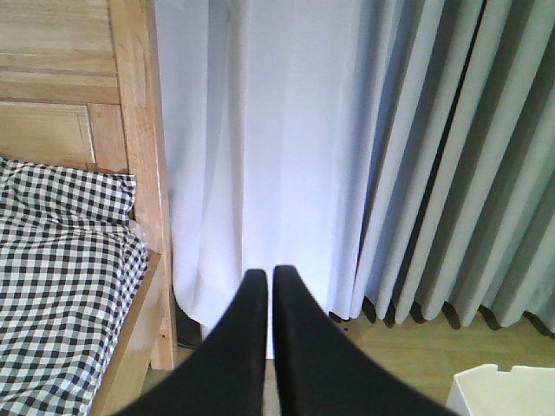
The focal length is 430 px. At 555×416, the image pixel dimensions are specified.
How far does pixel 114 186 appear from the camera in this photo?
34.48 inches

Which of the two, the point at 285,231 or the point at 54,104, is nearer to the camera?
the point at 54,104

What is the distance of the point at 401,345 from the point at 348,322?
16.9 cm

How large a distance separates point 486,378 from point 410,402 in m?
0.76

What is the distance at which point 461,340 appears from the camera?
1353mm

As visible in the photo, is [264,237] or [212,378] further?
[264,237]

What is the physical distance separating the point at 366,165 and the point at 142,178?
1.778 feet

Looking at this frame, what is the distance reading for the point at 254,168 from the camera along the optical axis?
942 mm

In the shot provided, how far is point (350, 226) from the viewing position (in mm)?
1173

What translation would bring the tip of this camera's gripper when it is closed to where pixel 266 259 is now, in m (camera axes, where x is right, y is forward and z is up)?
(-0.005, 0.929, -0.140)

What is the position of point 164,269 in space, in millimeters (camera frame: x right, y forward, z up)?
(-242, 1001, -186)

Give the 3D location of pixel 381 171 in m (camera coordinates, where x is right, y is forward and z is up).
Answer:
(0.287, 1.095, 0.048)

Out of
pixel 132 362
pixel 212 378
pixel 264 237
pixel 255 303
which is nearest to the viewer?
pixel 212 378

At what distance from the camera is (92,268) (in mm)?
719

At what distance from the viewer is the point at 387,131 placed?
1068 mm

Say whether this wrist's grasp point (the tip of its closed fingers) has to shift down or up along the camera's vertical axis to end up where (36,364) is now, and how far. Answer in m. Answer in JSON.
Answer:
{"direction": "down", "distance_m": 0.202}

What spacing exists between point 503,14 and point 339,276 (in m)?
0.77

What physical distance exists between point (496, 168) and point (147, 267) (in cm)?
89.4

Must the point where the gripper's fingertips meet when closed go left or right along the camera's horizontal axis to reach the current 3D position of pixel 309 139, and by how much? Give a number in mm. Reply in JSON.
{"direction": "right", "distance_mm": 90}

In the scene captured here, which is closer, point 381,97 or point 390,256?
point 381,97

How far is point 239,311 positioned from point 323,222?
0.95 meters

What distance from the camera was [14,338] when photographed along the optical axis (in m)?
0.61

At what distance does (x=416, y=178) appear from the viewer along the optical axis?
3.654 feet

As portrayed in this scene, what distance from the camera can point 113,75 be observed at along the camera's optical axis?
793 mm

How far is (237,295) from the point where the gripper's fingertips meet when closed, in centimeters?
2.2

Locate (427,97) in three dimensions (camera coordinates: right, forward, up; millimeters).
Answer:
(386, 1052, 226)

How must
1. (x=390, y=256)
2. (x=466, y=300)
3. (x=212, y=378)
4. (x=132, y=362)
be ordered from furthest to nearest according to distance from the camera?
(x=466, y=300) > (x=390, y=256) > (x=132, y=362) > (x=212, y=378)
